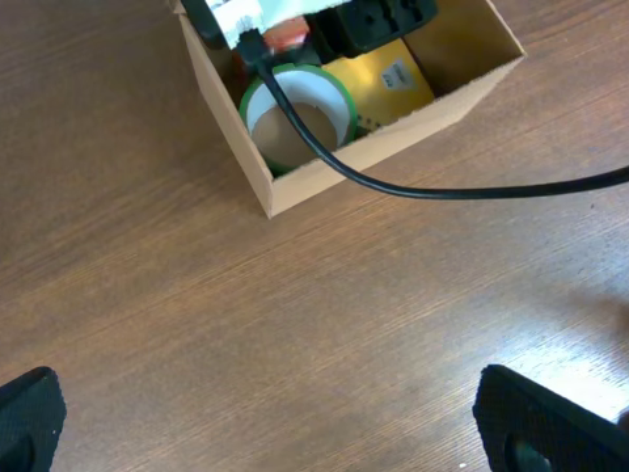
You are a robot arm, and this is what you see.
Please tell me if, in the camera image, the end effector must shift up or down to be aimed at the yellow block.
A. up
B. down
A
Is the green-rimmed tape roll less than 0.4m away from the gripper tips or not?
A. No
B. Yes
B
What is the two-direction offset between the gripper axis and the box at (467, 50)?
A. 0.146m left; 0.058m down
B. 0.146m right; 0.058m down
C. 0.146m right; 0.058m up
D. 0.146m left; 0.058m up
C
How far forward until the jaws are level with the box at (467, 50)?
A. 0.134m
B. 0.279m
B
